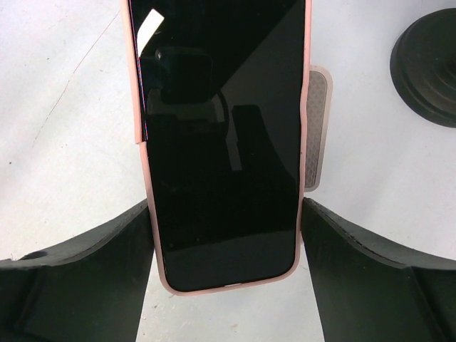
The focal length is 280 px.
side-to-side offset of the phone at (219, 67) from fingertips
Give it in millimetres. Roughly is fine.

4 millimetres to the left

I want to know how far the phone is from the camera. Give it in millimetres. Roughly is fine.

about 113 millimetres

